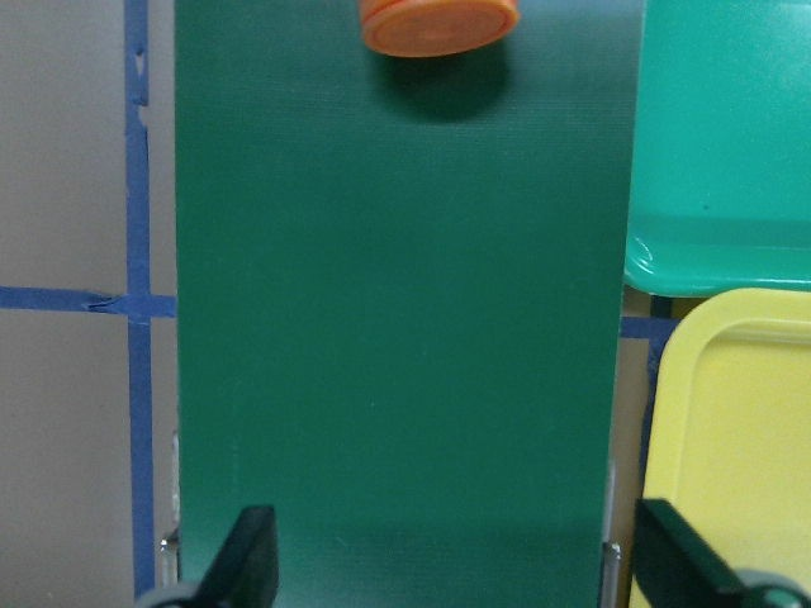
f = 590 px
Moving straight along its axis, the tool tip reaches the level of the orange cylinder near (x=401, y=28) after 0.7 inches.
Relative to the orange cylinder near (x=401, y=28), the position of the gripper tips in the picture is lower.
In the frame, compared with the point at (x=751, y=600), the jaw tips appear higher.
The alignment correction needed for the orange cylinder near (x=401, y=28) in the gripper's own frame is 0.5 inches left and 5.2 inches up.
